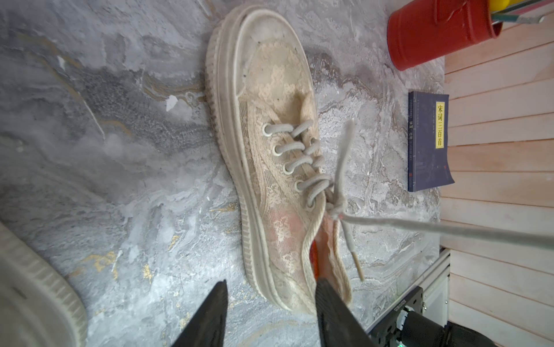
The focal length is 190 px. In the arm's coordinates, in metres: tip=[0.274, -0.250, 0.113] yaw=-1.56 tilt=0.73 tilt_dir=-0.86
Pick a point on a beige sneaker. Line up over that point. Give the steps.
Beige sneaker: pixel (258, 78)
Spot straight below the gripper: (211, 235)
Gap right in the image ≈ 0.023 m
Gap up in the image ≈ 0.120 m
Image right, in the arm's axes = (cos(yaw), sin(yaw)) = (cos(-1.56), sin(-1.56)) = (0.011, -1.000)
Image up, in the arm's axes = (-sin(yaw), cos(yaw)) = (1.000, 0.011)
Move = gap right × image right + gap up × image up = 0.023 × (0.011, -1.000) + 0.120 × (1.000, 0.011) = (0.120, -0.022) m
Target = tip + move = (0.274, -0.250) + (0.120, -0.022) = (0.394, -0.272) m
Distance to move = √(0.120² + (-0.022)²) = 0.122 m
Lined up before moving (within 0.02 m)? 0.122 ≥ 0.02, so no
